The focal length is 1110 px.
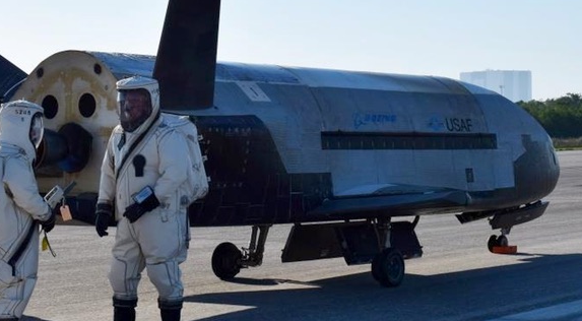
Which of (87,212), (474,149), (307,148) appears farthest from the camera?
(474,149)

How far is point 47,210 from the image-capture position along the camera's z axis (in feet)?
28.4

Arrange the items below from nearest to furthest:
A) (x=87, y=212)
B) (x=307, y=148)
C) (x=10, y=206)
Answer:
(x=10, y=206), (x=87, y=212), (x=307, y=148)

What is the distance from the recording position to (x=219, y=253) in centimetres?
1476

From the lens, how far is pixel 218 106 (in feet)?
40.5

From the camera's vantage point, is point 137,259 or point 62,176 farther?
point 62,176

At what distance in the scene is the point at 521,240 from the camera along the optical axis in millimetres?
19771

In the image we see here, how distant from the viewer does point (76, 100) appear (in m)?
11.7

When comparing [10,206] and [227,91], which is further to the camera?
[227,91]

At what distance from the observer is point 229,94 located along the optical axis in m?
12.7

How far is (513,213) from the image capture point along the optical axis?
17.3 meters

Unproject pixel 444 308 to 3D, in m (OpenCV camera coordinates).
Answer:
(1.64, 1.58, 11.95)

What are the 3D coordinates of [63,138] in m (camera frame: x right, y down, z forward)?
(-2.38, -0.23, 11.56)

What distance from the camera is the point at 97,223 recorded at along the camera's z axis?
9685 mm

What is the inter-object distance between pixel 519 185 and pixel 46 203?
31.9 feet

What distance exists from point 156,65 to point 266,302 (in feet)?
9.89

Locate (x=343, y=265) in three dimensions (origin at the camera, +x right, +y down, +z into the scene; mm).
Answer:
(763, 1519, 16088)

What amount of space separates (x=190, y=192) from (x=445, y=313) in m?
3.37

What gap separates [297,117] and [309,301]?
89.4 inches

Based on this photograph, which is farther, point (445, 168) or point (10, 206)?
point (445, 168)

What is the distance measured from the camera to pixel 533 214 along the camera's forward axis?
17513 millimetres

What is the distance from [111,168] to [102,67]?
1890 mm

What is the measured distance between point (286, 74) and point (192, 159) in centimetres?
439
